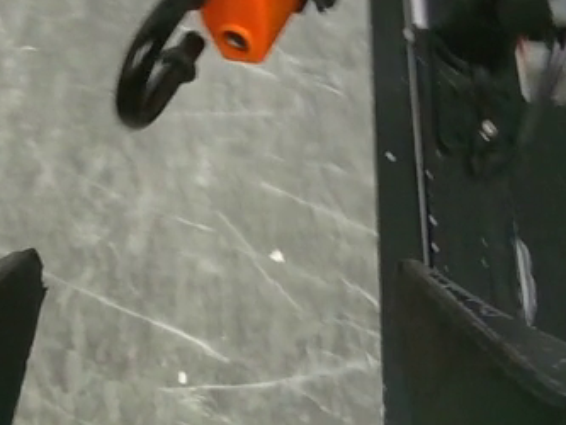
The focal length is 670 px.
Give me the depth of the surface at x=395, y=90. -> Seen from the camera, the surface at x=395, y=90 lies at a depth of 54.2 centimetres.
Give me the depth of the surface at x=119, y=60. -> Seen from the camera, the surface at x=119, y=60 lies at a depth of 52.6 centimetres.
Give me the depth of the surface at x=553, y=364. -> Seen from the camera, the surface at x=553, y=364 lies at a depth of 9.0 centimetres.
